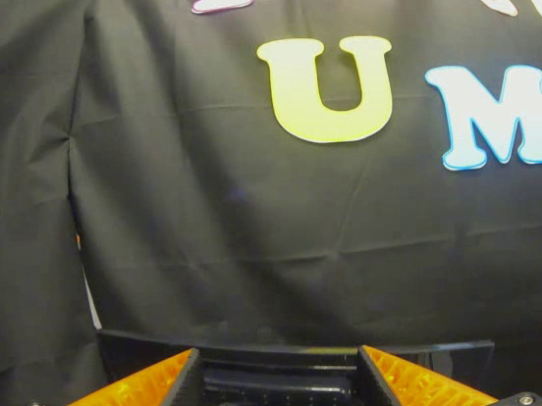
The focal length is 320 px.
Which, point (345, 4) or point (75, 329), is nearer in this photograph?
point (75, 329)

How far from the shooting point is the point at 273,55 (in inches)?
27.91

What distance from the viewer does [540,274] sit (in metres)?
0.61

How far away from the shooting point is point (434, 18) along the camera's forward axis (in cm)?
66.1

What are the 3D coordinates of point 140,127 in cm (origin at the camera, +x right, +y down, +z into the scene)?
(-29.1, -19.5, 66.3)

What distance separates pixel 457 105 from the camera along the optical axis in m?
0.66

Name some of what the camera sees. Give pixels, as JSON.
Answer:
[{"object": "dark lid", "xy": [295, 379]}]

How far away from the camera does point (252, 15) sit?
0.71m

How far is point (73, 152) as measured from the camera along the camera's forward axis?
0.64 m

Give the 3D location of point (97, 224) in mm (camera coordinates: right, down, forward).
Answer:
(-378, 47, 629)

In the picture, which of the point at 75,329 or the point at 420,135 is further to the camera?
the point at 420,135

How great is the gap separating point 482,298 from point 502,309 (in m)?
0.08

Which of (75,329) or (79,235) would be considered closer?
(75,329)

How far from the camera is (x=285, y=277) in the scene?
0.67 meters

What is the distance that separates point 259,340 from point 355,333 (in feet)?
0.72

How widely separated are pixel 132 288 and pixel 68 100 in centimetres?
54.7

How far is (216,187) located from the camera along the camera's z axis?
687 millimetres

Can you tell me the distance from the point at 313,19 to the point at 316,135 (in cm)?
38.6
